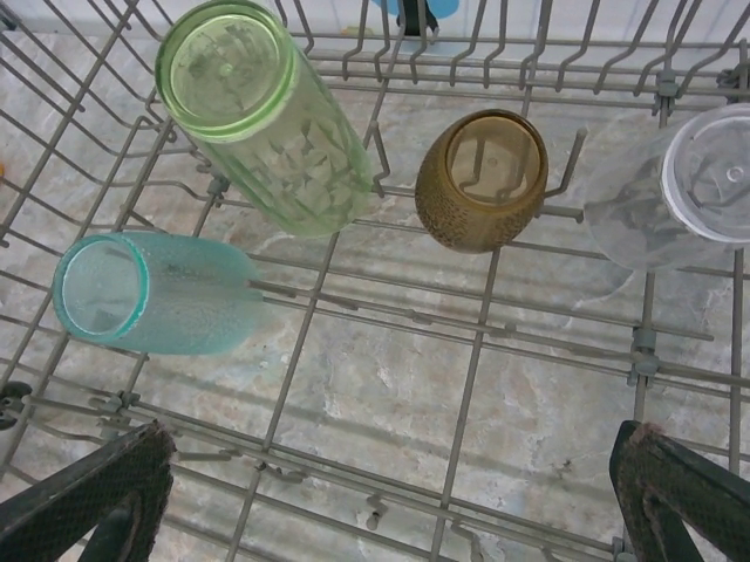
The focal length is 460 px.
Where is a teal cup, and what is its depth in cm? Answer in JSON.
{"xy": [152, 293], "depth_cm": 22.1}
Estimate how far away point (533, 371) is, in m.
0.29
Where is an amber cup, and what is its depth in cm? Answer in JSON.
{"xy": [483, 178], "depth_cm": 21.3}
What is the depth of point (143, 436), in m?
0.09
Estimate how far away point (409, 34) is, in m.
0.44
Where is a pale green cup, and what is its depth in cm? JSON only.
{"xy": [275, 111], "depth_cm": 19.1}
